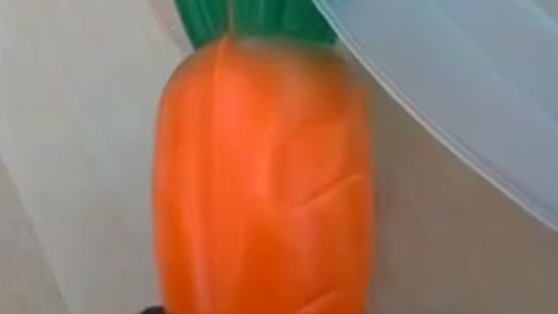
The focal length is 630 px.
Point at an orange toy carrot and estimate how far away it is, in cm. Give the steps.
Location: (262, 167)
Edges: (155, 217), (371, 217)
Apparent size = 371 − 155 = 216 px
True size ≈ 3.2 cm
Depth = focal length × true size / apparent size = 630 × 3.2 / 216 = 9.3 cm
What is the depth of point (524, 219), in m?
0.11
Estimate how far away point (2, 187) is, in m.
0.14
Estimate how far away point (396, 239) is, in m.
0.12
